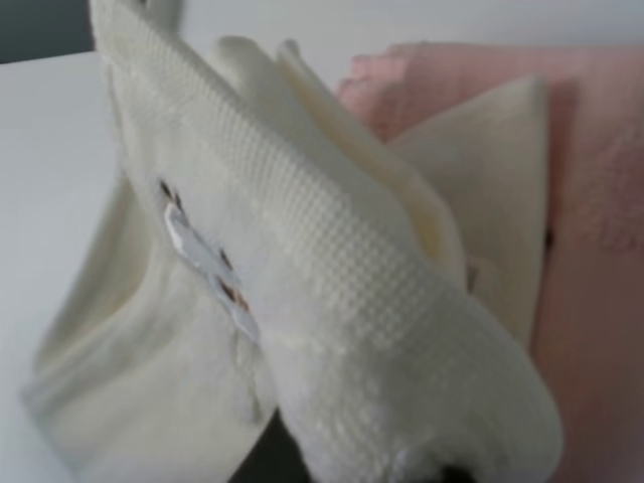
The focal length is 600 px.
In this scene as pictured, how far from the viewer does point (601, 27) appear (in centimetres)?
17.3

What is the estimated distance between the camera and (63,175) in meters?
0.356

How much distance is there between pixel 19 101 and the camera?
402mm

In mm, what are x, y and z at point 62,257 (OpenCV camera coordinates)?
(-146, 6, 347)

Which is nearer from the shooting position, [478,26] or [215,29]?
[478,26]

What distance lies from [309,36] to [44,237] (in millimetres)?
212

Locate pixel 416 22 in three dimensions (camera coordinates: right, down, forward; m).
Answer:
(0.034, -0.080, 0.218)

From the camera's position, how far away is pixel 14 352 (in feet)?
1.210

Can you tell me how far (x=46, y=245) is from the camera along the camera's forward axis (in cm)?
36.0

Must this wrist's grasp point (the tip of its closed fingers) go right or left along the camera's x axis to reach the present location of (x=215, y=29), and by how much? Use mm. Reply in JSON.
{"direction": "left", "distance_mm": 54}

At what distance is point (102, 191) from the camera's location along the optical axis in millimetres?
328

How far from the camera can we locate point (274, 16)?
0.261m

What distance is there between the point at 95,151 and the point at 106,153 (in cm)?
1.1

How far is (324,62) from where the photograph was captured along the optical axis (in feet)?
0.792

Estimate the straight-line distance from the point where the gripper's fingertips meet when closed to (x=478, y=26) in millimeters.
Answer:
138

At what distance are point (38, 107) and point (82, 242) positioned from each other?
10.8 cm

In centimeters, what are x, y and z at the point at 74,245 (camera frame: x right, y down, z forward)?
(-13.7, -0.1, 34.0)

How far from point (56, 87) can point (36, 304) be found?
13.2cm

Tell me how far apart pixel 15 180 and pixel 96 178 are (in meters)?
0.095

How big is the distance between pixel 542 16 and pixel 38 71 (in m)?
0.321

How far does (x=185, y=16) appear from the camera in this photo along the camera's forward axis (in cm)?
30.3
